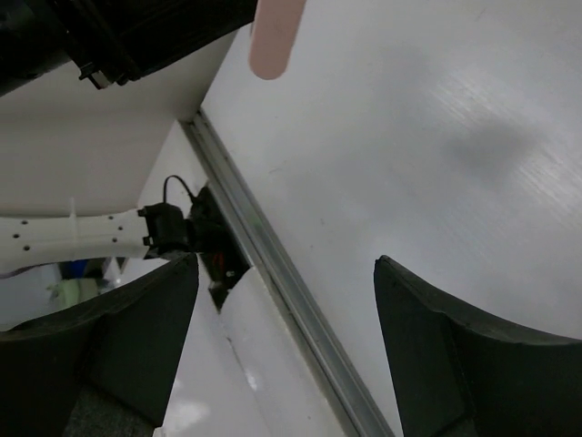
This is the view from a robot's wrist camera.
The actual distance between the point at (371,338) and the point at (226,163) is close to 0.400 meters.
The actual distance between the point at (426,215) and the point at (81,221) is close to 0.453 meters.
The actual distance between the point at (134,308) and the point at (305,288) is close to 0.436 meters.
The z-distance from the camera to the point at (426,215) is 0.396 meters.
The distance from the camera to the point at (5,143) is 0.628 meters.
